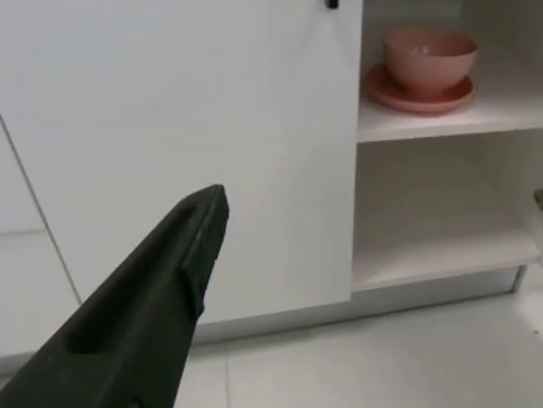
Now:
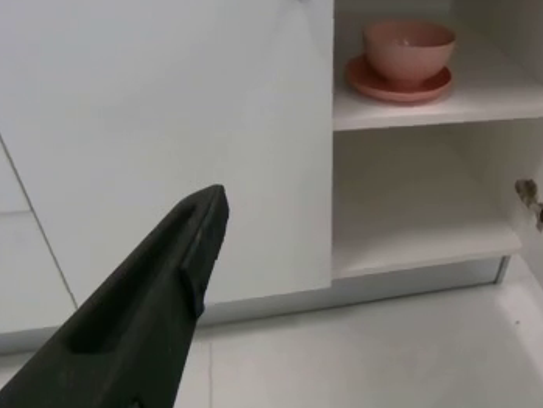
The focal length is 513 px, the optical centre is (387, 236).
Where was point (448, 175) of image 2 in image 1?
[463, 183]
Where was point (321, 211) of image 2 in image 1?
[342, 223]
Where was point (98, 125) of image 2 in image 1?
[117, 139]
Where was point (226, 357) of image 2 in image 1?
[243, 373]
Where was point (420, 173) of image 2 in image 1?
[434, 181]
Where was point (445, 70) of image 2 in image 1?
[467, 80]
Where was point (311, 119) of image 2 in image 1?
[335, 130]
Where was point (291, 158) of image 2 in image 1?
[314, 170]
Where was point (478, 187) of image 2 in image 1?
[493, 195]
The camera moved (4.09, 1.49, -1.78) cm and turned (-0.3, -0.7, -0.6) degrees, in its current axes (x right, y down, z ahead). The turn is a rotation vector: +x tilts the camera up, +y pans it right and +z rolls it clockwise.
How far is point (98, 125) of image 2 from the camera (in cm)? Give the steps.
Match in image 1: (117, 139)
Lens distortion: small
Without the rotation = (117, 139) rotated by (0.3, 0.7, 0.6) degrees = (126, 134)
Disparity in x = 126 - 98 = 28 px
Pixels from centre = 126 - 387 = -261 px
Depth = (focal length * move right - pixels from centre * move ahead) / disparity = (513 * 4.09 - (-261) * (-1.78)) / 28 = (2098.17 - 464.58) / 28 = 1633.59 / 28 = 58.3 cm
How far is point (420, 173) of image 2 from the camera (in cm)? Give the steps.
Match in image 1: (434, 181)
Lens distortion: small
Without the rotation = (434, 181) rotated by (0.3, 0.7, 0.6) degrees = (441, 179)
Disparity in x = 441 - 420 = 21 px
Pixels from centre = 441 - 387 = 54 px
Depth = (focal length * move right - pixels from centre * move ahead) / disparity = (513 * 4.09 - 54 * (-1.78)) / 21 = (2098.17 - (-96.12)) / 21 = 2194.29 / 21 = 104.5 cm
